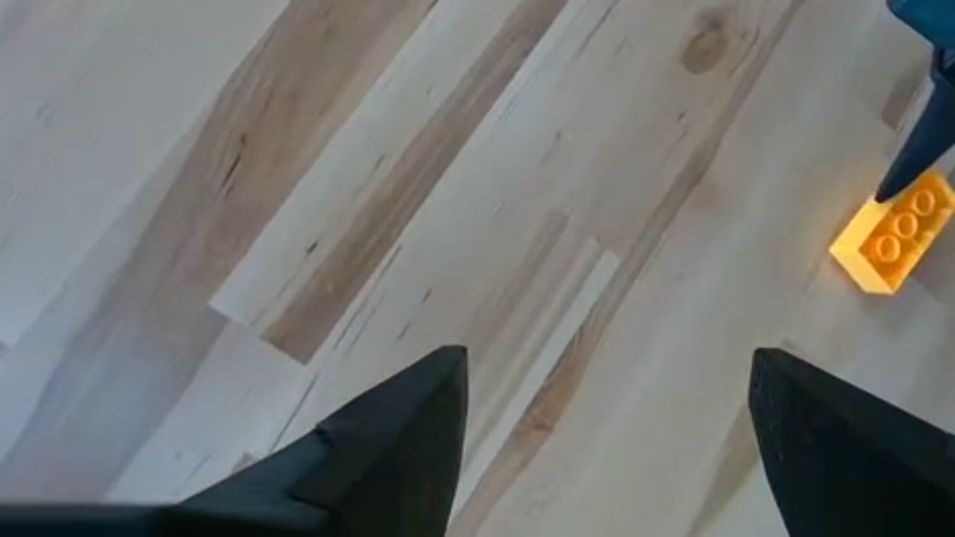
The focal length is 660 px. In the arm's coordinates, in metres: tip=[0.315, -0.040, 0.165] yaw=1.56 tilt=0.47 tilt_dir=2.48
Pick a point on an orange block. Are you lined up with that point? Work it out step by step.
Orange block: at (888, 236)
Spot straight below the gripper: (461, 320)
Error right in the picture ≈ 0.209 m
Error up in the picture ≈ 0.038 m
Picture right, in the arm's axes = (cos(yaw), sin(yaw)) = (cos(1.56), sin(1.56)) = (0.011, 1.000)
Picture up, in the arm's axes = (-sin(yaw), cos(yaw)) = (-1.000, 0.011)
Move = error right × picture right + error up × picture up = 0.209 × (0.011, 1.000) + 0.038 × (-1.000, 0.011) = (-0.036, 0.209) m
New position = tip + move = (0.315, -0.040) + (-0.036, 0.209) = (0.279, 0.169) m
Distance to move = √((-0.036)² + 0.209²) = 0.212 m
Lined up (within 0.02 m)? 0.212 ≥ 0.02, so no
